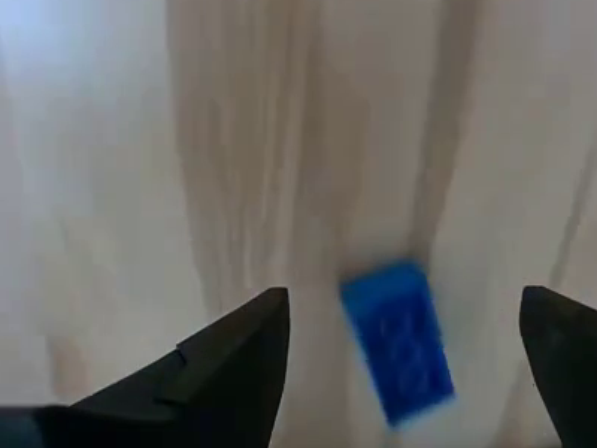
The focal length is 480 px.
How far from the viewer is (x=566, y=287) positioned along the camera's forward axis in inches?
9.49

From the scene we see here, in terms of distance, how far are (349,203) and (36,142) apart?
109mm

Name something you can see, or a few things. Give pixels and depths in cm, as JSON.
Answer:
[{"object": "blue block", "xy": [397, 344], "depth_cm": 19.7}]

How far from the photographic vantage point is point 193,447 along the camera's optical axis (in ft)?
0.204

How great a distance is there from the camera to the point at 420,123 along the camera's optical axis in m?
0.189

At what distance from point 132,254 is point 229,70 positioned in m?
0.074

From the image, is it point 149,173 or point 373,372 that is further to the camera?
point 373,372

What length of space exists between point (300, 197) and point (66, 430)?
152 mm

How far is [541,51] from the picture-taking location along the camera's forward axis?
7.44 inches

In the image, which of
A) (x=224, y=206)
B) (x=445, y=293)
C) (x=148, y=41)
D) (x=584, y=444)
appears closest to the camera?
(x=584, y=444)

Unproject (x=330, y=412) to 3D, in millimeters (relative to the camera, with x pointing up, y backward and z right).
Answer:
(-91, -233, 16)

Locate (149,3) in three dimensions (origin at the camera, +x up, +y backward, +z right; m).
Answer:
(0.068, -0.155, -0.045)

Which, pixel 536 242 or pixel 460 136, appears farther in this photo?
pixel 536 242

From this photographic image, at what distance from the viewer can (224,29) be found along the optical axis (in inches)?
6.39

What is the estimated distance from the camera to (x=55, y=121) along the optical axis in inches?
6.38

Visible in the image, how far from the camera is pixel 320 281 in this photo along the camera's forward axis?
0.205 m

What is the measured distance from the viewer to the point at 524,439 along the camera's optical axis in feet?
0.917
